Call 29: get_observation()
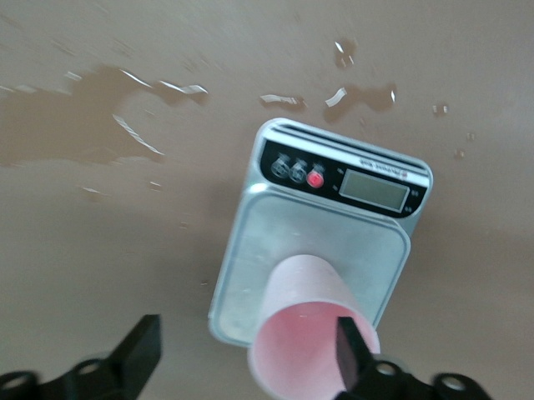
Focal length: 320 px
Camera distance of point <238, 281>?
274 mm
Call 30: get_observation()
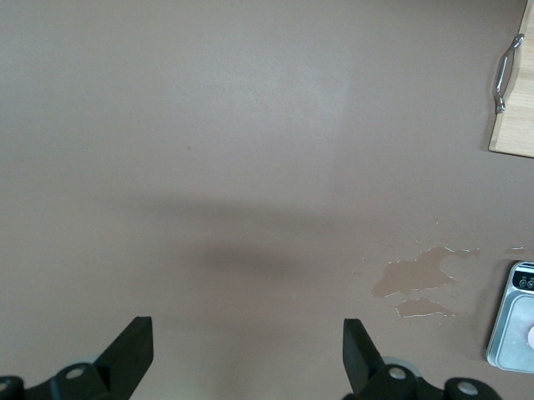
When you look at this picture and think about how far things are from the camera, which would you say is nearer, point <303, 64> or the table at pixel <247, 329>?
Point <303, 64>
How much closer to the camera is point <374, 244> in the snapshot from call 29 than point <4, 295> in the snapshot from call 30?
291 mm
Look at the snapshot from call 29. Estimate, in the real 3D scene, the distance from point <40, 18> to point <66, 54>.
29 mm
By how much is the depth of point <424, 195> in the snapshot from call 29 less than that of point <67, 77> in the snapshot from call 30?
229 mm
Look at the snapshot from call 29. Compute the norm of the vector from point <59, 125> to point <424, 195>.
311 mm
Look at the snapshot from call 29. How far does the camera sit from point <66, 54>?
256 mm
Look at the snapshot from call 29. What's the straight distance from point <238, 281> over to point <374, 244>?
117 mm
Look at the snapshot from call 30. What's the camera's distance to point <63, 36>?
482 mm
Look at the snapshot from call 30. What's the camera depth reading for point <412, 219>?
546 mm
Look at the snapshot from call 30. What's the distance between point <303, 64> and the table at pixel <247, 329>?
457 mm
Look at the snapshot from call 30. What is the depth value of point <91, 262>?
548 mm
